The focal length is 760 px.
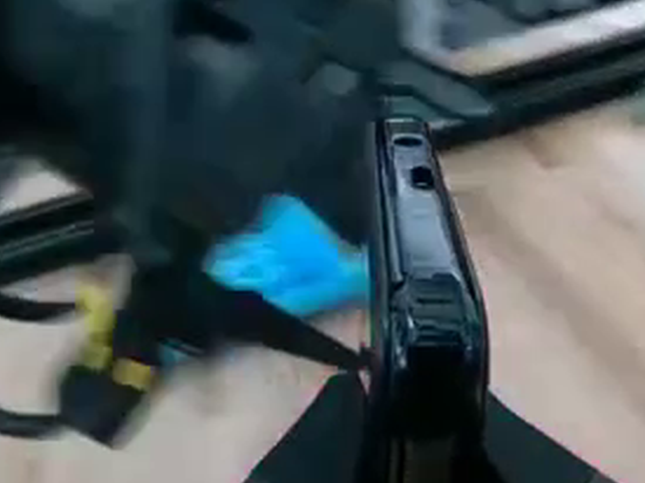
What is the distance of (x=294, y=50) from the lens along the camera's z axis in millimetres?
220

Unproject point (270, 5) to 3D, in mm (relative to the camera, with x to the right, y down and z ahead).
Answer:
(-14, -65, 215)

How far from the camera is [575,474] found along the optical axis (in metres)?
0.072

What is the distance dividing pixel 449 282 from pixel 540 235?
0.383 meters

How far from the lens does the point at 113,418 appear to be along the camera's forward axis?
0.776 ft

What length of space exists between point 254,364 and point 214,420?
0.140ft

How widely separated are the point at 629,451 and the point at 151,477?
0.208m

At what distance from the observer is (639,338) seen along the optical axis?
0.352m

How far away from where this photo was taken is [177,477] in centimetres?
34.0

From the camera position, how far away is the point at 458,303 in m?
0.078

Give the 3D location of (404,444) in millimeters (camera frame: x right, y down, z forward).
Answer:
(8, 20, 75)

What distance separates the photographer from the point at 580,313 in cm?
37.8

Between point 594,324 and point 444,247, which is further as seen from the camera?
point 594,324

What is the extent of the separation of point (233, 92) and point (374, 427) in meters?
0.149

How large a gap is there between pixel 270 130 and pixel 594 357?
0.683 feet

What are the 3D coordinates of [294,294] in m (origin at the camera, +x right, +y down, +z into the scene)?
(-0.015, 0.029, 0.414)

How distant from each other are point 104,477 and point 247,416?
0.236 feet

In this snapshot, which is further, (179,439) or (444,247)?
(179,439)

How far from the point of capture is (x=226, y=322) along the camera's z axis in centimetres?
25.6

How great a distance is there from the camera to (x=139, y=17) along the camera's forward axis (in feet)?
0.630
